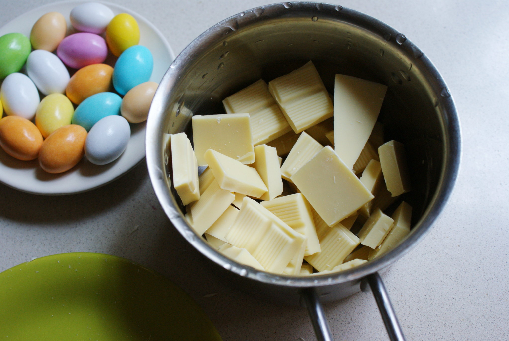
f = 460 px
Work out how far the white candy egg at [107, 139] is from the camera's viewpoint. Use centimeters. Roughly is fine. Answer in JSON.
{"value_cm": 24}
How far is the pink candy egg at [82, 50] to the beige candy egg at [138, 102] (centimeters)? Roughly is fine. Answer in JSON.
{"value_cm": 5}
Camera-to-turquoise candy egg at [132, 68] range (centimeters)? Roughly is fine. Answer in JSON.
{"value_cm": 26}
Next, the distance between the turquoise candy egg at [132, 68] and the white candy egg at [107, 139]. Use centimeters. Roughly is fine. Answer in JSON.
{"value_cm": 4}
Depth reading at the beige candy egg at [138, 102] (centimeters)? Roughly is fine. Answer in JSON.
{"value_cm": 25}
